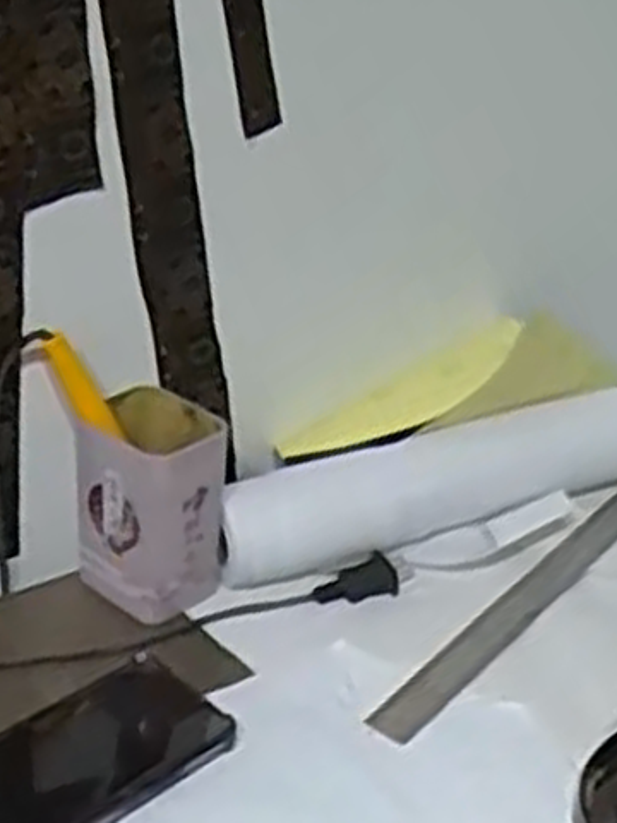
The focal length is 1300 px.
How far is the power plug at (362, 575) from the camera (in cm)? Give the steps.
Edges: (310, 593), (401, 574)
Real size ≈ 5.7 cm
Apparent size = √((401 - 310)² + (593 - 574)²) = 93 px
Distance = focal length × real size / apparent size = 1300 × 5.7 / 93 = 79.7 cm
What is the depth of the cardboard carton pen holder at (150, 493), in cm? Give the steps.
Edges: (146, 386), (159, 624)
Real size ≈ 14.0 cm
Apparent size = √((159 - 146)² + (624 - 386)²) = 238 px
Distance = focal length × real size / apparent size = 1300 × 14.0 / 238 = 76.5 cm
